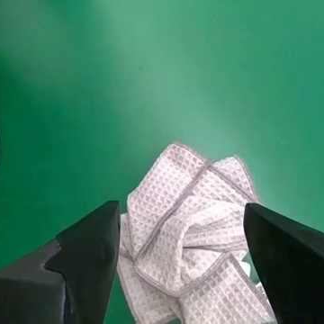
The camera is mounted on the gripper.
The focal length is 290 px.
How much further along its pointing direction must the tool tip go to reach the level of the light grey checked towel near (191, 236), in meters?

0.152 meters

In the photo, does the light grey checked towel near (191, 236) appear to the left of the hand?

No

